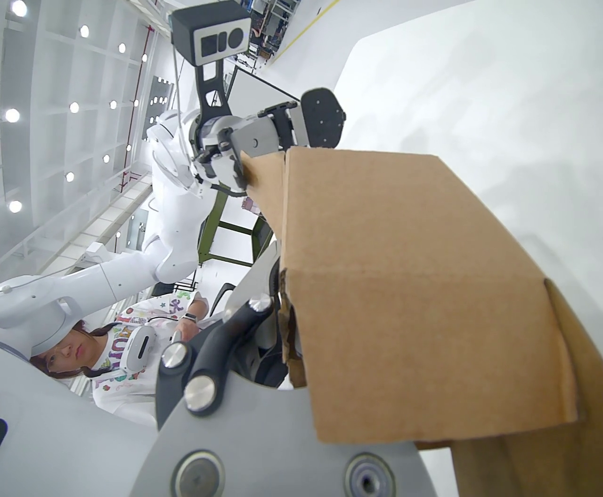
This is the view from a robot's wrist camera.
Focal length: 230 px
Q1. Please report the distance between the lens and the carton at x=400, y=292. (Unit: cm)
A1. 5.9 centimetres

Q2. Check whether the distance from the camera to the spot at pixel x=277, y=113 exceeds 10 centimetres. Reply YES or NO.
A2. YES

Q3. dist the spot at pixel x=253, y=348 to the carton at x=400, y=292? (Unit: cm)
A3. 5.2 centimetres

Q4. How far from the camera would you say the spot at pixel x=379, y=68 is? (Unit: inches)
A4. 15.0 inches

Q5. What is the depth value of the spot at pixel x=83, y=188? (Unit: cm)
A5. 505.7 centimetres

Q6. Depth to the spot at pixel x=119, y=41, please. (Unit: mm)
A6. 4703 millimetres

